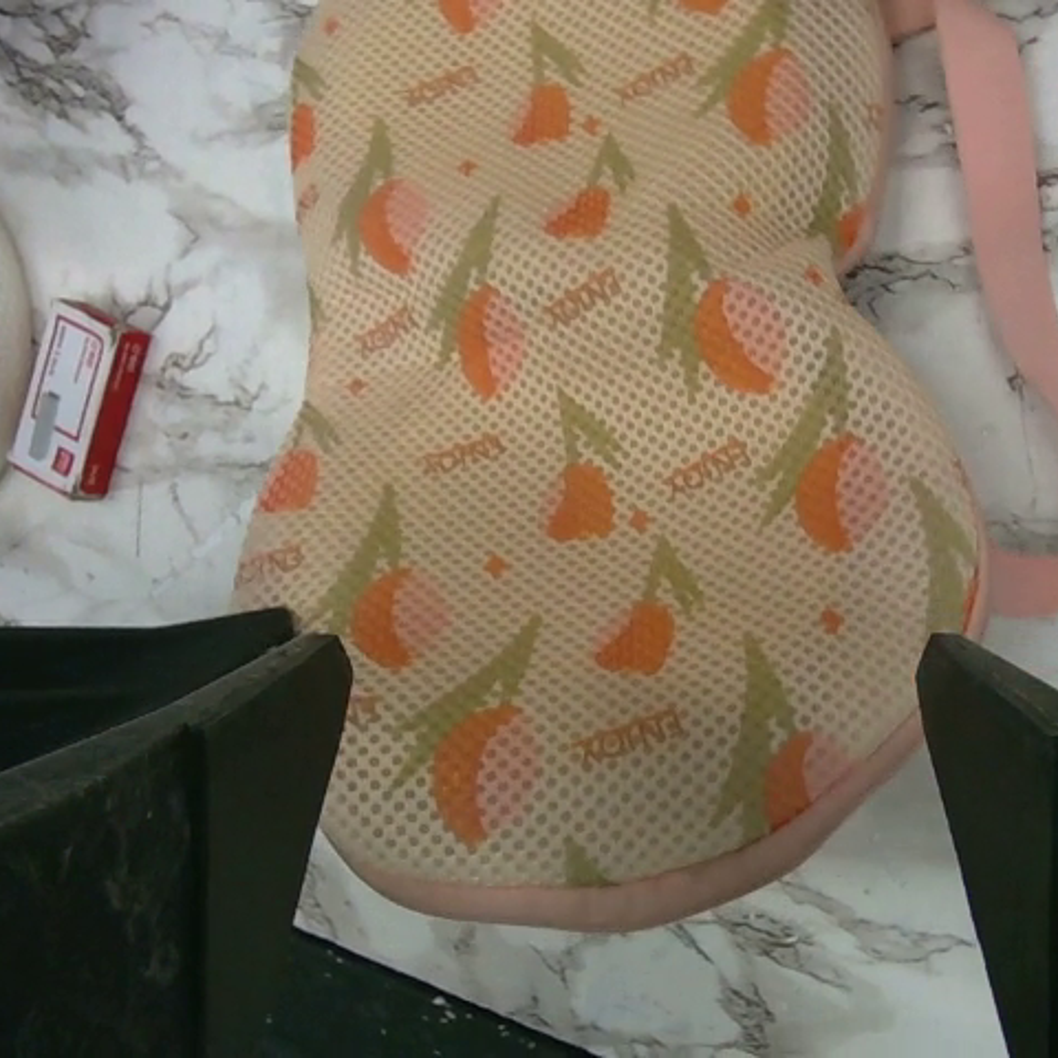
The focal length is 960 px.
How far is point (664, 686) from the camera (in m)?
0.207
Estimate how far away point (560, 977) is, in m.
0.328
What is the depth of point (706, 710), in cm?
20.3
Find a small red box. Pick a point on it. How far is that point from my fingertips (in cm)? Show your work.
Where the fingertips would meet: pixel (626, 653), depth ≈ 14.9 cm
Small red box: pixel (89, 364), depth ≈ 36.2 cm
Ahead = object depth - fingertip depth = 36.2 - 14.9 = 21.3 cm
Right of the fingertips ≈ -21.5 cm
Down from the fingertips ≈ -8.4 cm
Total distance = √(ahead² + right² + down²) = √(21.3² + (-21.5)² + (-8.4)²) = 31.4 cm
